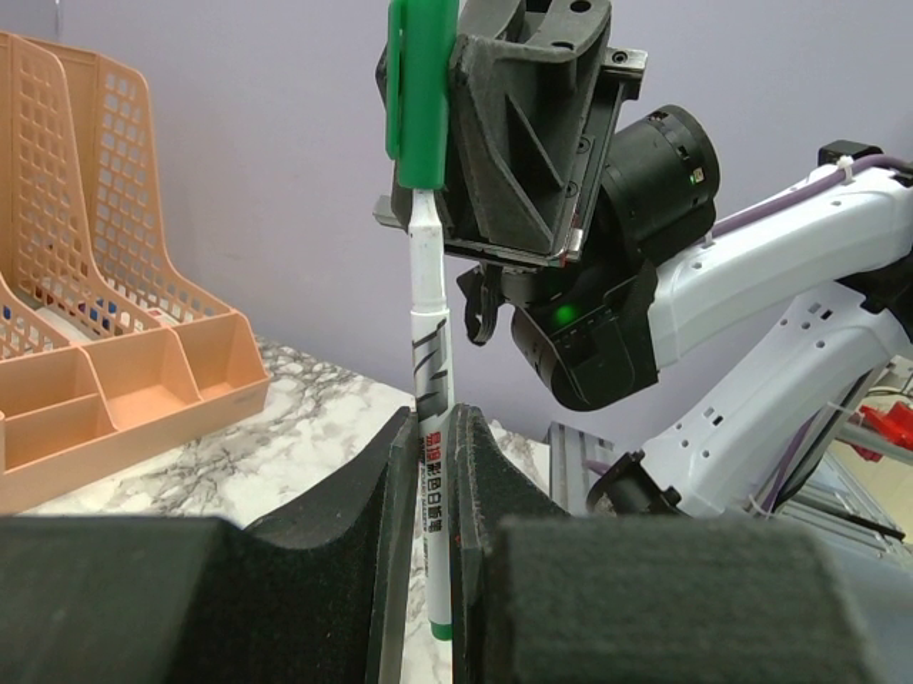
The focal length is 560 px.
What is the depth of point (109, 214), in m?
0.64
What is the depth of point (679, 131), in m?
0.28
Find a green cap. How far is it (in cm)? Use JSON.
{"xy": [422, 24], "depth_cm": 11.6}
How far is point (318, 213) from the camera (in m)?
0.70
